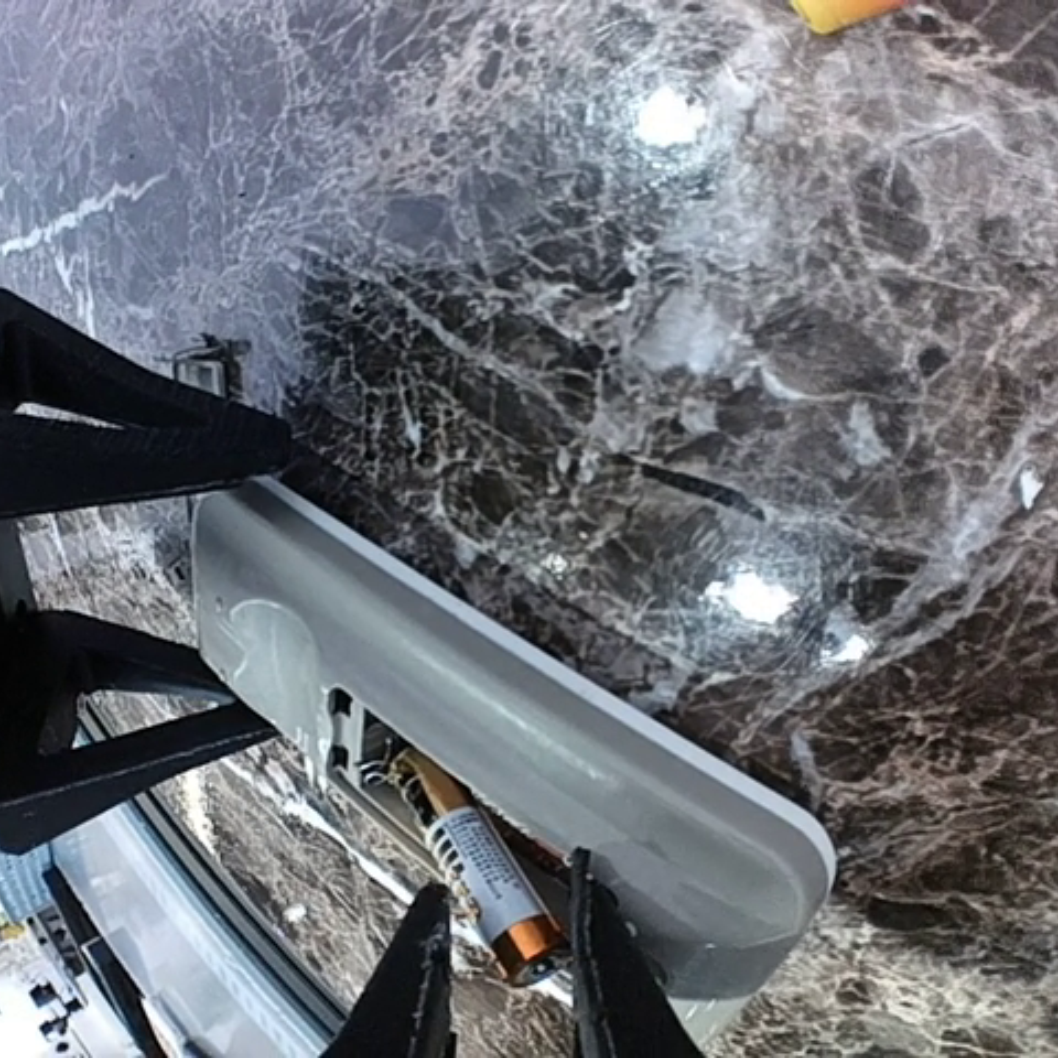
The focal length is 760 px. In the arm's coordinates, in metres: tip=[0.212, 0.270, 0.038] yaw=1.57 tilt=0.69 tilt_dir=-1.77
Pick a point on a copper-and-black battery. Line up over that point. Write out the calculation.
Copper-and-black battery: at (525, 942)
Going straight down, the gripper lands at: (510, 913)
Gap right in the image ≈ 0.003 m
Gap up in the image ≈ -0.002 m
Image right, in the arm's axes = (cos(yaw), sin(yaw)) = (cos(1.57), sin(1.57)) = (0.001, 1.000)
Image up, in the arm's axes = (-sin(yaw), cos(yaw)) = (-1.000, 0.001)
Move = gap right · image right + gap up · image up = 0.003 · (0.001, 1.000) + (-0.002) · (-1.000, 0.001) = (0.002, 0.003) m
New position = tip + move = (0.212, 0.270) + (0.002, 0.003) = (0.214, 0.273) m
Length of the move = √(0.002² + 0.003²) = 0.004 m
Lined up before the move (within 0.02 m)? 0.004 < 0.02, so yes
